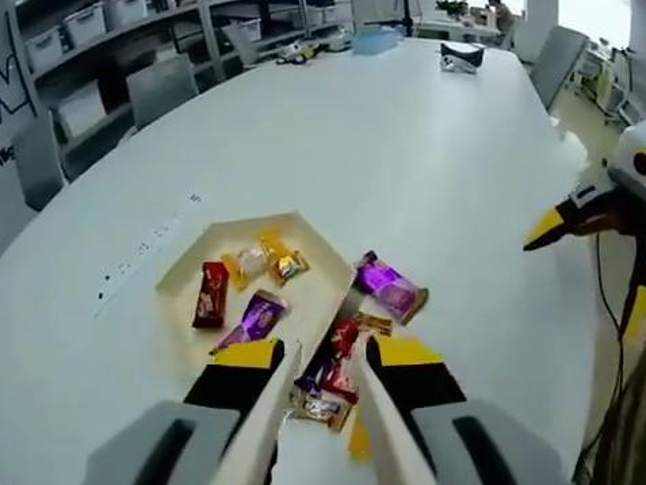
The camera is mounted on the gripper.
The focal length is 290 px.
[request] Where along the depth axis is the tray @ (x=184, y=270), counting from the camera? (in centimetres)
[reply] 31.3
[request] checking depth order, the white table @ (x=424, y=159) or the red packet @ (x=210, y=296) nearer the camera?
[reply] red packet
[request] How much distance lies between the white table @ (x=424, y=159) and the purple-pink packet @ (x=390, y=287), point to point? (in centimetres)
[reply] 26.8
[request] What distance separates the purple-pink packet @ (x=390, y=287) from the camera? (in centimetres)
[reply] 27.1
[request] what is distance of the spot at pixel (x=486, y=342) to the camera
(in centimetres)
[reply] 23.0
[request] Identify whichever of the spot at pixel (x=527, y=16) and the purple packet @ (x=257, y=319) lies farther from the camera.
[reply] spot at pixel (x=527, y=16)
[request] 50 cm: is the spot at pixel (x=308, y=431) farther than that from the camera? (yes/no)
[reply] No
